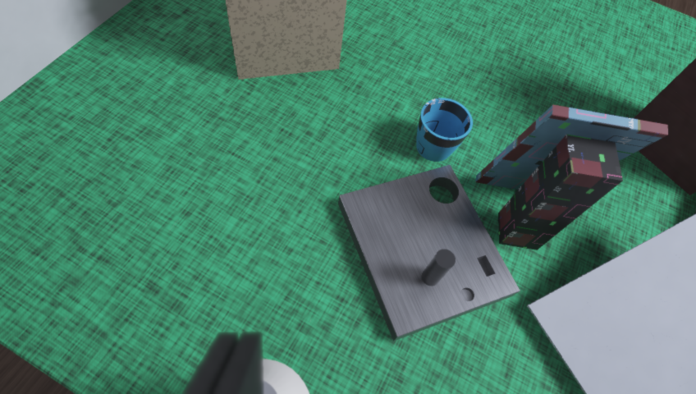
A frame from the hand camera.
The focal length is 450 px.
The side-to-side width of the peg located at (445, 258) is 0.02 metres.
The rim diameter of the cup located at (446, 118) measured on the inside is 0.05 metres.
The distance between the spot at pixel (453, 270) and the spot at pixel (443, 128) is 0.18 metres.
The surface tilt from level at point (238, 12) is 90°.
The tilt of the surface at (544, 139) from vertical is 14°.
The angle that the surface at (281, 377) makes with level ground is 60°.
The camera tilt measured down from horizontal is 60°.
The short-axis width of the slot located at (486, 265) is 0.01 metres.
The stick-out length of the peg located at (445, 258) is 0.05 metres.
